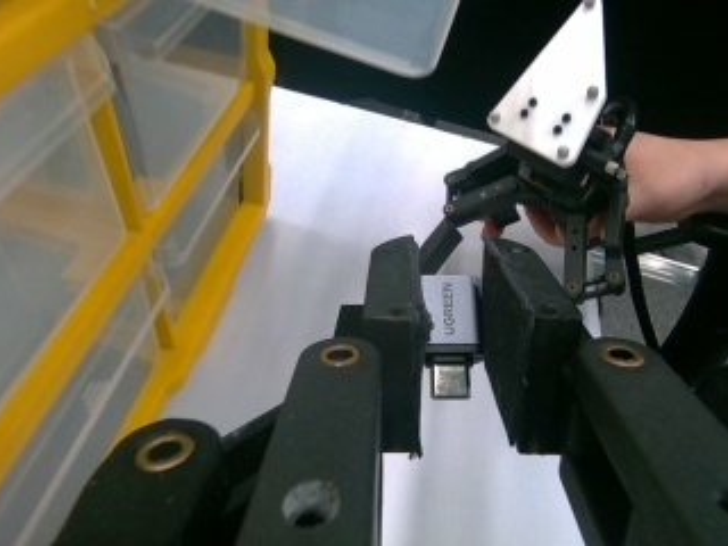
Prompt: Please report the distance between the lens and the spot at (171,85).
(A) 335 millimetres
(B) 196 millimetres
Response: B

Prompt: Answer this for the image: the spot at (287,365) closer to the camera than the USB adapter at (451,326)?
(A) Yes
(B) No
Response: B

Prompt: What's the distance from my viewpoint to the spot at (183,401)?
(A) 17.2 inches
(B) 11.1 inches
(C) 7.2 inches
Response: B

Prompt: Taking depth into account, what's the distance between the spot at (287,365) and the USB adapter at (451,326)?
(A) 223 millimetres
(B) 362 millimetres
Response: A

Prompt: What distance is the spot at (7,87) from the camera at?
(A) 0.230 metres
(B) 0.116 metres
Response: B

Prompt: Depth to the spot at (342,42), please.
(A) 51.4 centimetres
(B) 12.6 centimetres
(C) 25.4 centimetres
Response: B

